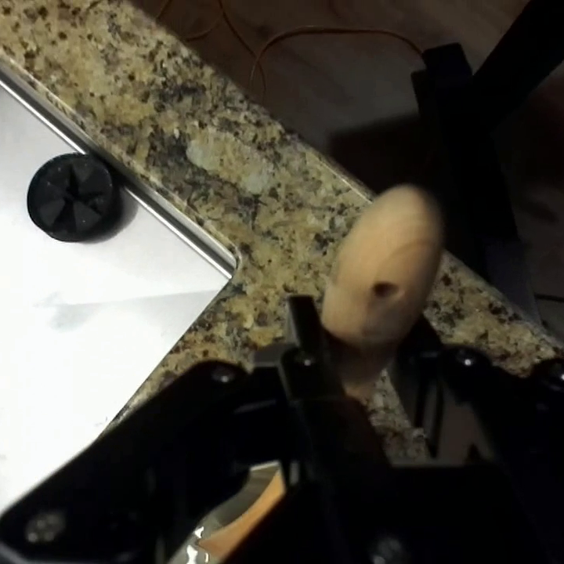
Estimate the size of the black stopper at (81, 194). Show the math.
Physical size ~ 8.2 cm
Edges: (31, 219), (112, 179)
Size in the image = sqrt((112 - 31)**2 + (219 - 179)**2) = 90 px
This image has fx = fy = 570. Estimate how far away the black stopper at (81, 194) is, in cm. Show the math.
Depth = focal length * physical size / size in the image = 570 * 8.2 / 90 = 51.9 cm
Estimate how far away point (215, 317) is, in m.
0.380
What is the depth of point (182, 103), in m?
0.394
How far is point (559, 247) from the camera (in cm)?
121.1
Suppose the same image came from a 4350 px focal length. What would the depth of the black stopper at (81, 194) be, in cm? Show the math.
Depth = focal length * physical size / size in the image = 4350 * 8.2 / 90 = 396.3 cm
